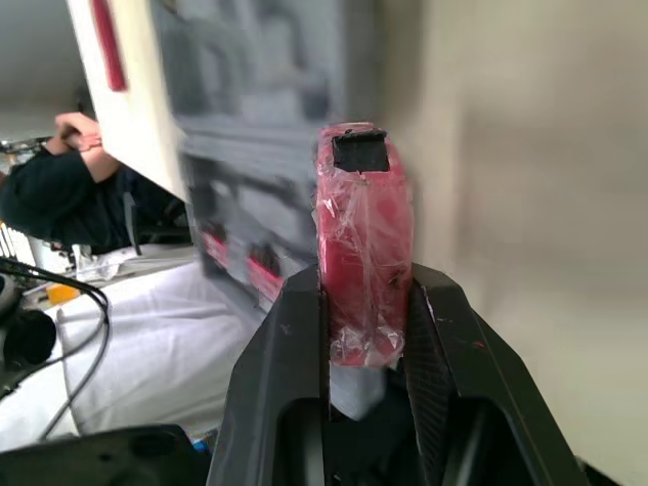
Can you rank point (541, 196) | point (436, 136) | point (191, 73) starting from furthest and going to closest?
1. point (191, 73)
2. point (436, 136)
3. point (541, 196)

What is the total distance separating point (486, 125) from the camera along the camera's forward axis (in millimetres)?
117

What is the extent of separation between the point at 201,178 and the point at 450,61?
0.21m

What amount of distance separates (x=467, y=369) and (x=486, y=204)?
0.253 feet

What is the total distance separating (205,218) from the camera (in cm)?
30.6

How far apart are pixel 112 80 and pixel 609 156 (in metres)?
0.53

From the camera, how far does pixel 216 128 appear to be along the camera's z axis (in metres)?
0.26

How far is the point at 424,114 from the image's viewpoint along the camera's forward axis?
0.440ft

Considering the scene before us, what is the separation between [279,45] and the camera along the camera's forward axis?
0.609 feet

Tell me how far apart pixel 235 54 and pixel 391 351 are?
201 millimetres

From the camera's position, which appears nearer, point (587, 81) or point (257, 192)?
point (587, 81)

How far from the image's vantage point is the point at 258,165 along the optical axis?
0.21 m

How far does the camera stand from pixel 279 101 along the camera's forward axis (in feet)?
0.64

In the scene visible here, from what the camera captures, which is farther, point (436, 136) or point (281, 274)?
point (281, 274)

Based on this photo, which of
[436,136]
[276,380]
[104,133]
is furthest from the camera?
[104,133]

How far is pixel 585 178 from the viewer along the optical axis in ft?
0.33

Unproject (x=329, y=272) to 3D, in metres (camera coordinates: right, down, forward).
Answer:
(0.001, 0.006, 0.078)

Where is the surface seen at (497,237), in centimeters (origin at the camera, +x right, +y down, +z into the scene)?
(5.4, -0.2, 12.5)

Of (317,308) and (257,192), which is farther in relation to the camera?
(257,192)

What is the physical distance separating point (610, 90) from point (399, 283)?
68 millimetres

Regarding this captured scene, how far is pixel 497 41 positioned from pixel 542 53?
0.045 ft

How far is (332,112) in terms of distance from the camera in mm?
158

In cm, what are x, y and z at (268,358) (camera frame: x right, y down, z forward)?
(-0.9, 1.8, 6.3)
